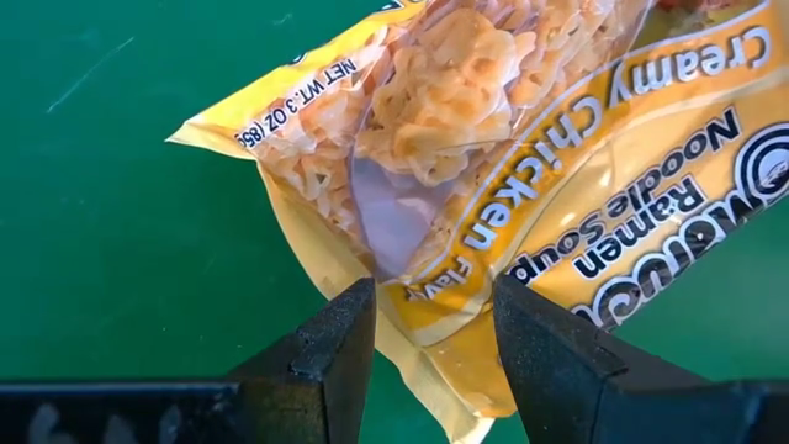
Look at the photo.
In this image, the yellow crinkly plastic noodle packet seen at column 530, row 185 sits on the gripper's right.
